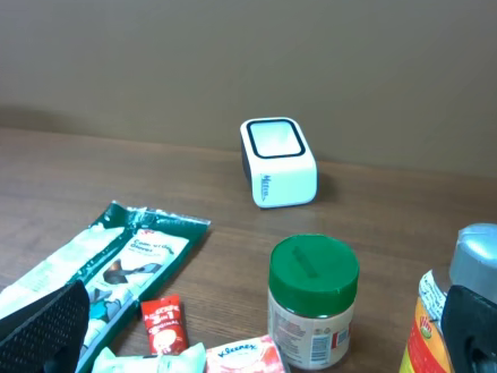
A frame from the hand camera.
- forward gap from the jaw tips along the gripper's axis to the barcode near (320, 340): 11.5cm.
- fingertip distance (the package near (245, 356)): 19.1cm.
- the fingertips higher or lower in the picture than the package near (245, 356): Higher.
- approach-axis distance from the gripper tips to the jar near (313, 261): 14.7cm.
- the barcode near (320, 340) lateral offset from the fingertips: Right: 3.9cm.
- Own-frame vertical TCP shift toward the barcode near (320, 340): Down.
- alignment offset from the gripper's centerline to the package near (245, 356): Left: 1.5cm and down: 15.7cm.
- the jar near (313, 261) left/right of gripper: Right.
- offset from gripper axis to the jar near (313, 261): Right: 3.4cm and down: 10.5cm.
